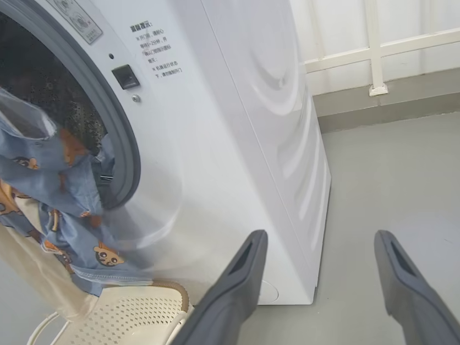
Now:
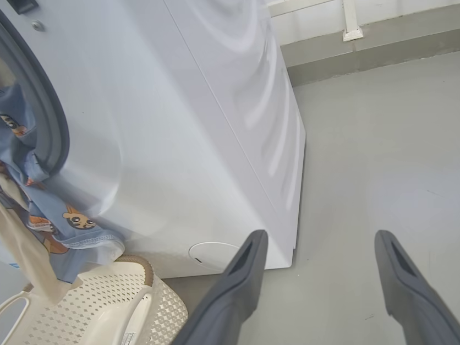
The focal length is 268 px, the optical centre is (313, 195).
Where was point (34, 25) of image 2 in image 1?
[133, 97]
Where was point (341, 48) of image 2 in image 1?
[368, 102]
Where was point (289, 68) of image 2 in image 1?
[320, 117]
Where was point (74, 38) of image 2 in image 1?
[167, 108]
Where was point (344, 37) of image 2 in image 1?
[370, 92]
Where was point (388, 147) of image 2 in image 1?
[408, 195]
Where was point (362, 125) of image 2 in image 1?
[384, 173]
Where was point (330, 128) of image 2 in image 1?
[354, 174]
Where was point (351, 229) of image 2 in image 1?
[371, 272]
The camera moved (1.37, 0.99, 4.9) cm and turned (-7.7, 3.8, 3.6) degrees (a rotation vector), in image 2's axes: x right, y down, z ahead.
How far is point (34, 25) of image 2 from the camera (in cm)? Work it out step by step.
Match in image 1: (133, 97)
Lens distortion: too large to triangulate
Estimated depth ~ 20.1 cm
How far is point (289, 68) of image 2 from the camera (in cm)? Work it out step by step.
Match in image 1: (320, 117)
Lens distortion: small
Without the rotation = (320, 117) rotated by (7.7, -3.8, -3.6) degrees = (296, 76)
Parallax in y = 76 - 68 = 8 px, too small to triangulate
Estimated depth ~ 84.4 cm
